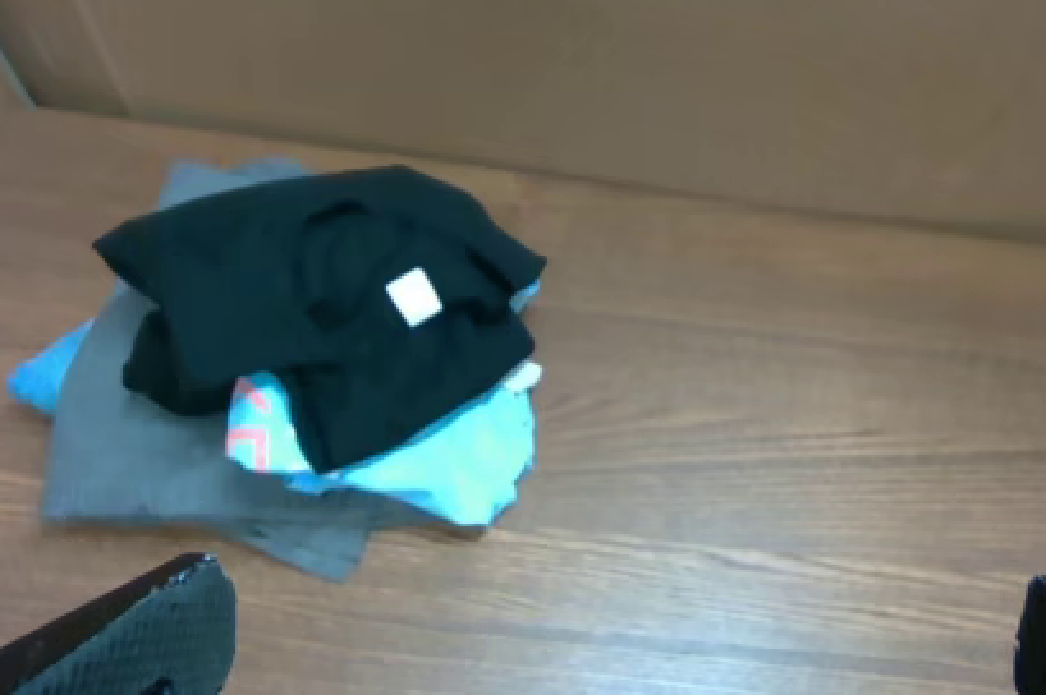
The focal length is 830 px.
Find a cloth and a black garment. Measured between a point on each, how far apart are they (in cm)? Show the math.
Cloth: pixel (456, 468), depth ≈ 58.7 cm
Black garment: pixel (262, 264), depth ≈ 52.8 cm
Gap in the image plane ≈ 18.0 cm
Depth gap = 58.7 - 52.8 = 5.9 cm
Distance = sqrt(gap in the image plane^2 + depth gap^2) = sqrt(18.0^2 + 5.9^2) = 18.9 cm
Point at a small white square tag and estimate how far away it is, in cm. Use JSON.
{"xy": [410, 292], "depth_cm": 57.3}
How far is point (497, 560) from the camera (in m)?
0.607
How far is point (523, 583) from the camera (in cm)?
60.1
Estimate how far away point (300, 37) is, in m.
0.721
